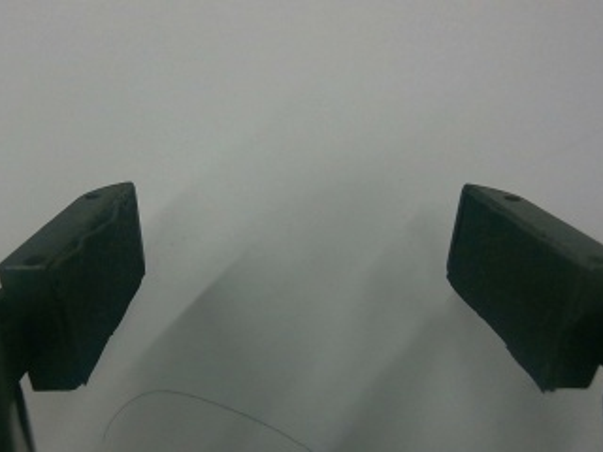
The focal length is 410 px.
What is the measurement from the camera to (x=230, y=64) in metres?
0.155

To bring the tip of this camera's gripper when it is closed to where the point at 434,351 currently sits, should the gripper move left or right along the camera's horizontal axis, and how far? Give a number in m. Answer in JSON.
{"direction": "right", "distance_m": 0.036}

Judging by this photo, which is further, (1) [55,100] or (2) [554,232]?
(1) [55,100]

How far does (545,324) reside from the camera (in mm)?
74

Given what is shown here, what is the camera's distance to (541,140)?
0.442ft

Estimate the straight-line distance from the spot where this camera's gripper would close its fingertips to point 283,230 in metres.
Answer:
0.014

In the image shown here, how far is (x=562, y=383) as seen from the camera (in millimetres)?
72

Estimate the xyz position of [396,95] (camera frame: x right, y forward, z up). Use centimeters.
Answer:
(3.3, 14.5, 4.6)

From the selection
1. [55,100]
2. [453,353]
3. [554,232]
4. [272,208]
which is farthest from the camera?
[55,100]

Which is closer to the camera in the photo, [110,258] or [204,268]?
[110,258]

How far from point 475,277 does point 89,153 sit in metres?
0.125

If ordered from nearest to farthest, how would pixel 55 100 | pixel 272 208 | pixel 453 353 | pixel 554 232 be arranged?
pixel 554 232, pixel 453 353, pixel 272 208, pixel 55 100

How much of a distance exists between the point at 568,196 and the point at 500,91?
0.044 metres

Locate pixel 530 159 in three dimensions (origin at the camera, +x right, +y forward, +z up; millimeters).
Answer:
(70, 131, 21)

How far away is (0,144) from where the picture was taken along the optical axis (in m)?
0.138

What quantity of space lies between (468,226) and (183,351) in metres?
0.075

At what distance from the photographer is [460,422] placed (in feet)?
0.314

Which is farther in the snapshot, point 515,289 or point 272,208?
point 272,208

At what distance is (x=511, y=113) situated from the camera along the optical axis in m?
0.140

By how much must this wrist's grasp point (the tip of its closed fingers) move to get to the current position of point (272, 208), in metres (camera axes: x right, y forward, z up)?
(-0.006, 0.016, 0.001)

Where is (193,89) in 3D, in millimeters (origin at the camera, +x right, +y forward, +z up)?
(-40, 149, 51)

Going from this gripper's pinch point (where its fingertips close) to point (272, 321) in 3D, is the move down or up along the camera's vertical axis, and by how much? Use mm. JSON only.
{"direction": "down", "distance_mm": 30}

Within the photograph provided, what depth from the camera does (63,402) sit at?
97 millimetres

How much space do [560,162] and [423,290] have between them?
0.205ft

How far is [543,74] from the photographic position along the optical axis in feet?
0.488

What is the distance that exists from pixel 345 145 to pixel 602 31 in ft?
0.357
